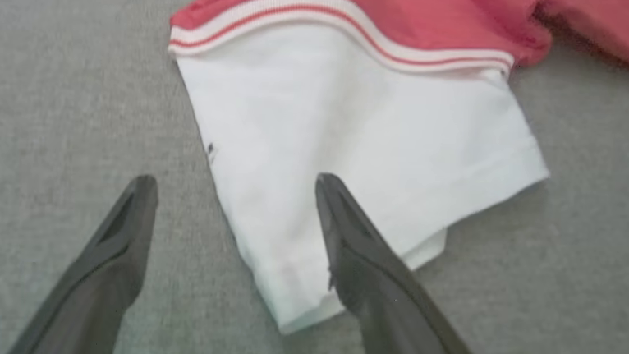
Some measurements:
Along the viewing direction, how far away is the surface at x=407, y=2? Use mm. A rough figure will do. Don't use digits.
Two hundred fifteen millimetres
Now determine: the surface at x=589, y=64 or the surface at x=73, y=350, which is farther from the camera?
The surface at x=589, y=64
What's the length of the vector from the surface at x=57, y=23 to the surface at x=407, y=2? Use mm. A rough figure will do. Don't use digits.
One hundred seventy-six millimetres
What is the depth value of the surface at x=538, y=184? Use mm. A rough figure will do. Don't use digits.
One hundred sixty-six millimetres
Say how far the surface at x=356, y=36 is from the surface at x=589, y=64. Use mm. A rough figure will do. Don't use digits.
One hundred thirty-seven millimetres
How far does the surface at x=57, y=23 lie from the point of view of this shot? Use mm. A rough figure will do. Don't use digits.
One hundred sixty-seven millimetres
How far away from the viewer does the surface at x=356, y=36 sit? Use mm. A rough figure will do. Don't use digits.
One hundred sixty-five millimetres
